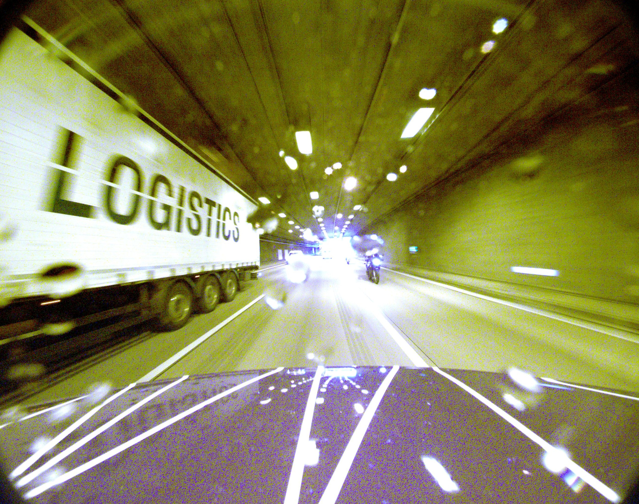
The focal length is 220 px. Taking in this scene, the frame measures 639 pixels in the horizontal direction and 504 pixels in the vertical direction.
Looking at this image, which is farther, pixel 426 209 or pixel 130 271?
pixel 426 209

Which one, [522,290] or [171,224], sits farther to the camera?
[522,290]

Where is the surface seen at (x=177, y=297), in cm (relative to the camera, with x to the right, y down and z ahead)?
(-294, 88, 460)

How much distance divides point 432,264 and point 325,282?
21.7 feet

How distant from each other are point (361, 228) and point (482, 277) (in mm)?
27746

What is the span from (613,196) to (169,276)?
30.8 feet

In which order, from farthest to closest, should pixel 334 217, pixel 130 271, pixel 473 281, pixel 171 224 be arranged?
1. pixel 334 217
2. pixel 473 281
3. pixel 171 224
4. pixel 130 271

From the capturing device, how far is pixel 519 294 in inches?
284

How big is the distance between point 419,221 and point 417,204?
4.10 feet

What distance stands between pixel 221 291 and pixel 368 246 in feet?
101

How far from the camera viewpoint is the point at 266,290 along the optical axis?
9986 mm

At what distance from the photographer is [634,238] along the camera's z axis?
14.9 ft

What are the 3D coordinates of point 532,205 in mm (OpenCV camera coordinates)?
(6344, -1459, 6738)

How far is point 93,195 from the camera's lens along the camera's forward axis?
2937mm

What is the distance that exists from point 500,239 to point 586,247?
2611 millimetres

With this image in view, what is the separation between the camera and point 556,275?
6183 millimetres

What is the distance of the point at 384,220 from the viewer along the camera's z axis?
78.7ft

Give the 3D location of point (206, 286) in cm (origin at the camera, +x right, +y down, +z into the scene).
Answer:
(-296, 82, 581)

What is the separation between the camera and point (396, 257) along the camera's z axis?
20436 mm

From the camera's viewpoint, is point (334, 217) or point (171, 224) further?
point (334, 217)

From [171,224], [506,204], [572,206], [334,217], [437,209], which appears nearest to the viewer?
[171,224]

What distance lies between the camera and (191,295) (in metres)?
5.08

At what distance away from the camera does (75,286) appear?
264 cm
